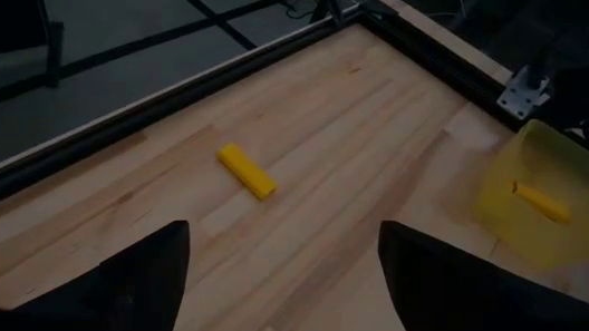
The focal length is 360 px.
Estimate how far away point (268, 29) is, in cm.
215.3
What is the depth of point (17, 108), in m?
1.416
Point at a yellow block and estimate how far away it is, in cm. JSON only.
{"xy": [240, 164], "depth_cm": 41.0}
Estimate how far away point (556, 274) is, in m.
0.441
